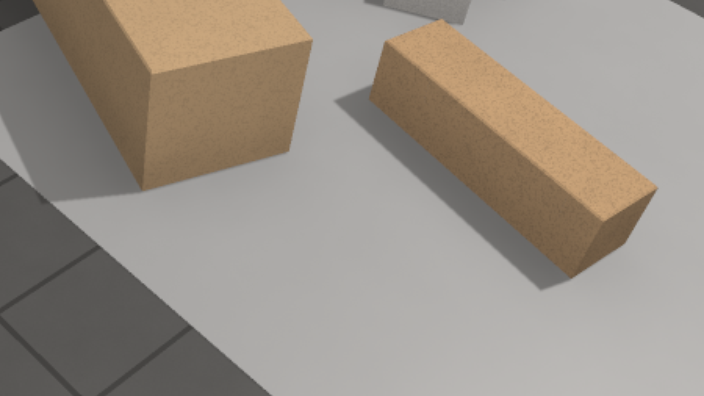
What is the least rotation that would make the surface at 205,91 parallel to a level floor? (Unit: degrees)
about 90°
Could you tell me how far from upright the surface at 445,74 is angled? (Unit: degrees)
about 89°
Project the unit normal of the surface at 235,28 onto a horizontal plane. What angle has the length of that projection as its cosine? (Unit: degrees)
about 90°
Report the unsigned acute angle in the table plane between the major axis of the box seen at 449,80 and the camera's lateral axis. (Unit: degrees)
about 49°
